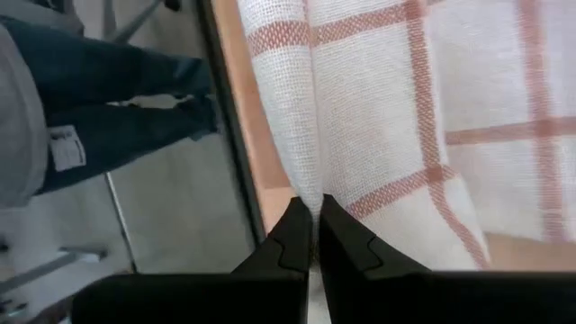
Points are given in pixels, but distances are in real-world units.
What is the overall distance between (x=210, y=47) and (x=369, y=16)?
0.380 feet

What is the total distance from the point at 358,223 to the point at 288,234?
0.069ft

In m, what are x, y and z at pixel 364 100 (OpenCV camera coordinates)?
(0.034, -0.028, 0.129)

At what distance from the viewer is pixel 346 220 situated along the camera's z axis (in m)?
0.08

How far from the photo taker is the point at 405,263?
61 millimetres

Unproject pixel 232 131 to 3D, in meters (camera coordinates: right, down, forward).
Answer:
(-0.038, -0.022, 0.207)

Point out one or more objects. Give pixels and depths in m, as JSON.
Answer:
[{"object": "towel", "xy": [308, 191], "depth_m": 0.095}]

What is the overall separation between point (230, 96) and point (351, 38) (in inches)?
3.88

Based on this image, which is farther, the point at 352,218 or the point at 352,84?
the point at 352,84

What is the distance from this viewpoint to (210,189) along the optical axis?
3.872 feet

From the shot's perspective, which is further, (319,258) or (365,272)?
(319,258)

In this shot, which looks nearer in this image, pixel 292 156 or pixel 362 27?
pixel 292 156

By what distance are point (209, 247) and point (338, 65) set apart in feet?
4.12

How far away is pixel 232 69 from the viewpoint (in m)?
0.20

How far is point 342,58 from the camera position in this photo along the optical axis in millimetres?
130

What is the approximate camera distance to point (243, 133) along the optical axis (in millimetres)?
202

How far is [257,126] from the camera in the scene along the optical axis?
0.638ft

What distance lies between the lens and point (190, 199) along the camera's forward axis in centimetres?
125.1
